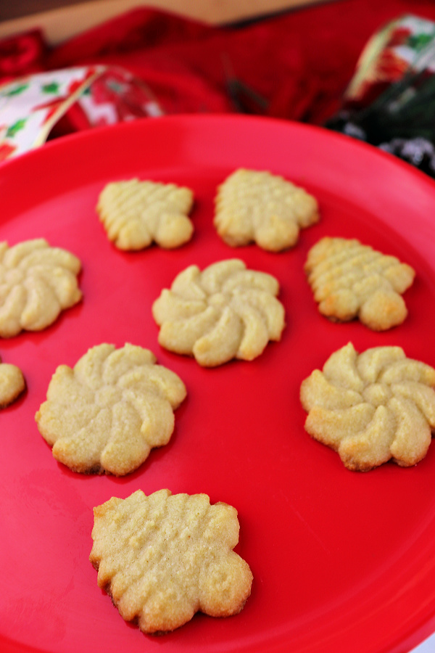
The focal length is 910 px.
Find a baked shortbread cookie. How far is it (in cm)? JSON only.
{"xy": [169, 558], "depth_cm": 24.9}
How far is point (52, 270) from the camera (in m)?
0.325
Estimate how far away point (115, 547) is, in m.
0.252
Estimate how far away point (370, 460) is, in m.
0.273
